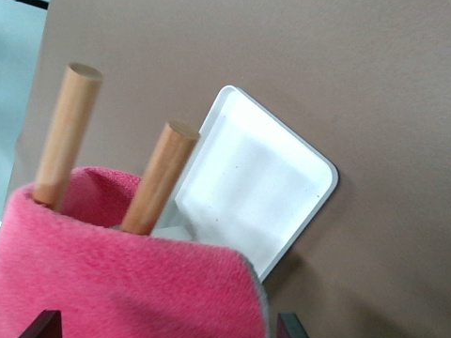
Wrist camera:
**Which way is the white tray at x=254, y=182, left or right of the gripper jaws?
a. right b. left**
a.

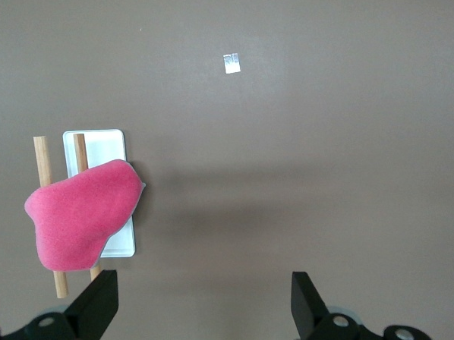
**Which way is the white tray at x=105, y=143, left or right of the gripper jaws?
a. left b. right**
a.

